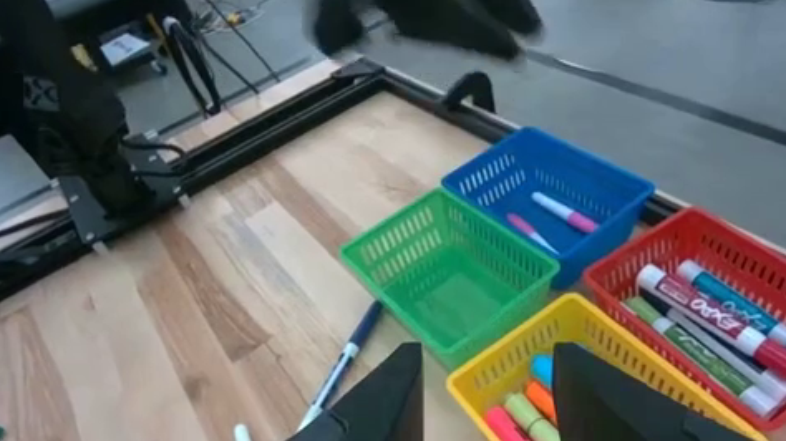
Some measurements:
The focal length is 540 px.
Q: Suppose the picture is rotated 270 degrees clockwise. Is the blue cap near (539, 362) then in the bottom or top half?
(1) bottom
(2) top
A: (2) top
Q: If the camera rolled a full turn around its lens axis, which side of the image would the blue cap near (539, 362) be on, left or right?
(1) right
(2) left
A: (1) right
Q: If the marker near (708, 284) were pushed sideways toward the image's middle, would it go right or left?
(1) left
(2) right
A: (1) left
